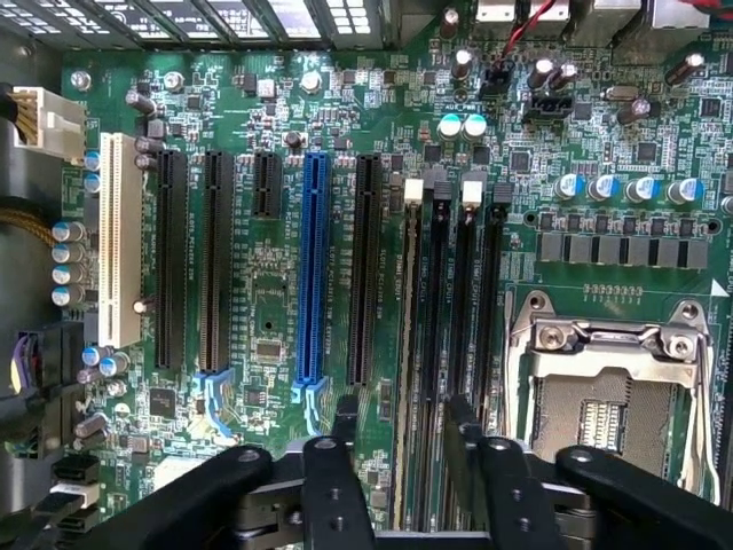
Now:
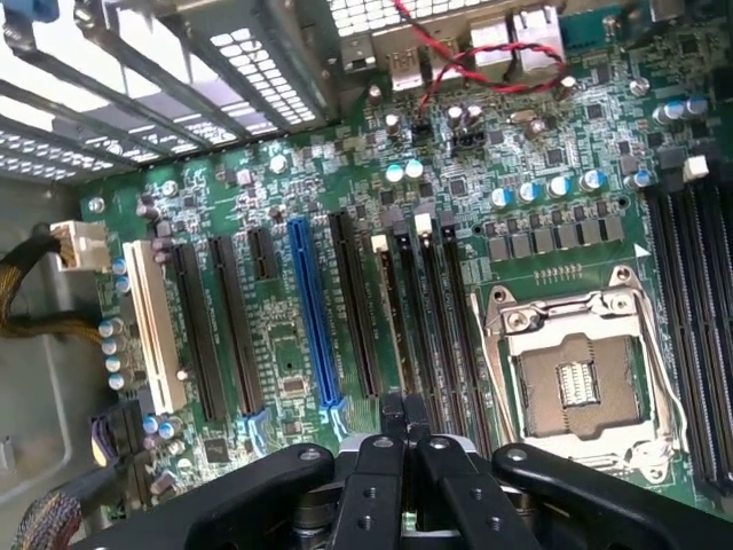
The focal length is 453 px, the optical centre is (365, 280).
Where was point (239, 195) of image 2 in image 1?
[256, 109]
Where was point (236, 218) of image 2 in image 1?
[245, 136]
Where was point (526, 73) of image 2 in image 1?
[651, 32]
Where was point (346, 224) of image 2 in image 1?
[377, 173]
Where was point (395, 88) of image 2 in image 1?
[479, 18]
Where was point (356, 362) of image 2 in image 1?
[349, 340]
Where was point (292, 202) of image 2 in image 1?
[317, 132]
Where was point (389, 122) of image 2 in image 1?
[460, 59]
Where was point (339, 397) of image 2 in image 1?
[319, 375]
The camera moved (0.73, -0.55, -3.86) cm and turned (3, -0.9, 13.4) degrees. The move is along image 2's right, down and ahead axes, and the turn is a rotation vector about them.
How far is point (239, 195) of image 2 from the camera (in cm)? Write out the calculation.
Same point in image 1: (256, 109)
Lens distortion: small
Corrected for the turn = (256, 109) rotated by (-3, 0.9, -13.4) degrees = (232, 164)
Parallax in y = 164 − 195 = -31 px
Pixels from centre = 164 − 280 = -116 px
Depth = (focal length × move down − pixels from centre × move ahead) ÷ parallax = (453 × (-0.55) − (-116) × (-3.86)) ÷ (-31) = (-249.15 − 447.76) ÷ (-31) = -696.91 ÷ (-31) = 22.5 cm
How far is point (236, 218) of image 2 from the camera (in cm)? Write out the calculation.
Same point in image 1: (245, 136)
Lens distortion: small
Corrected for the turn = (245, 136) rotated by (-3, 0.9, -13.4) degrees = (227, 192)
Parallax in y = 192 − 218 = -26 px
Pixels from centre = 192 − 280 = -88 px
Depth = (focal length × move down − pixels from centre × move ahead) ÷ parallax = (453 × (-0.55) − (-88) × (-3.86)) ÷ (-26) = (-249.15 − 339.68) ÷ (-26) = -588.83 ÷ (-26) = 22.6 cm
